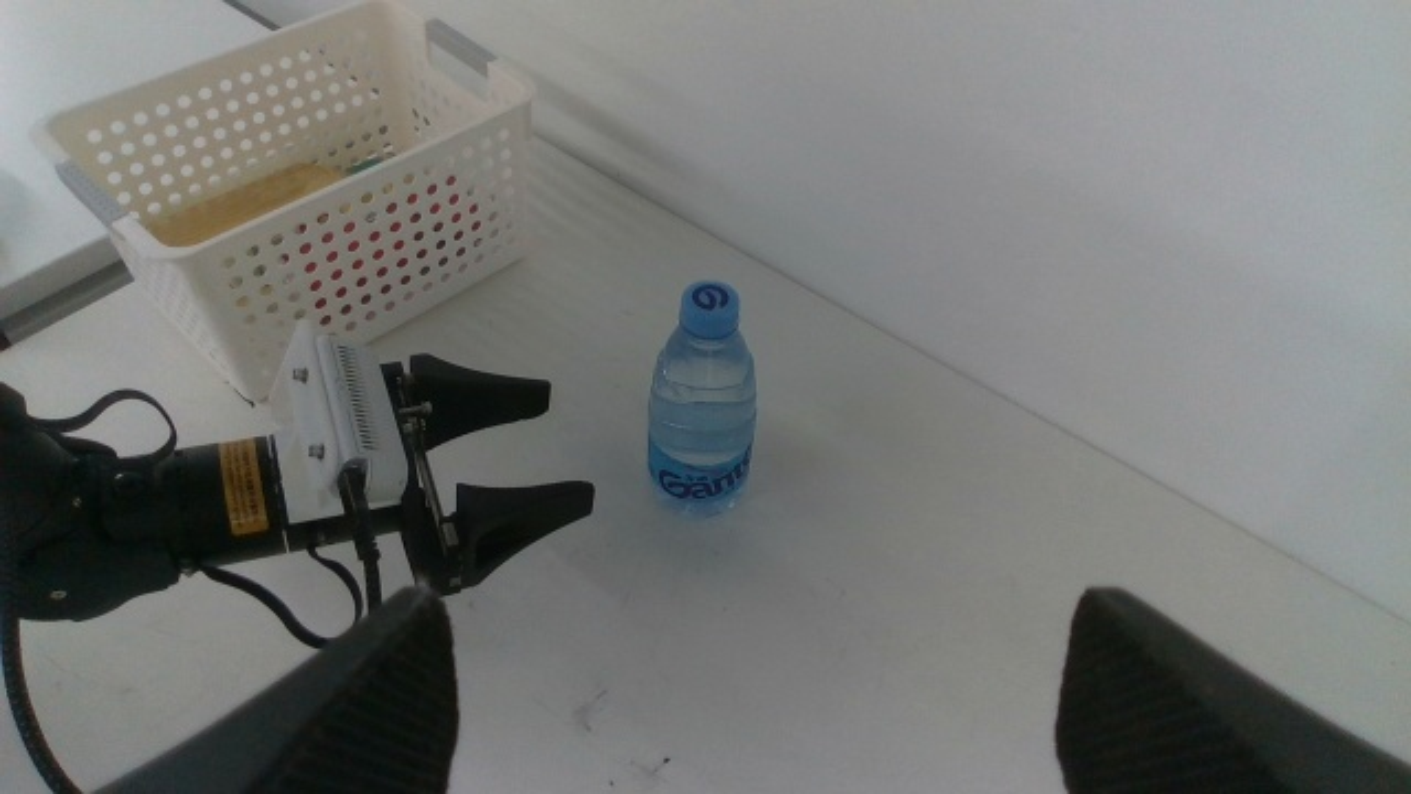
Operator: Looking at the bottle, how wide is it?
A) 3.6 inches B) 1.6 inches C) 2.4 inches
Robot: C
Operator: Give the depth of the bottle relative to the camera.
A) 3.2 inches B) 21.6 inches C) 11.4 inches D) 6.0 inches
Robot: B
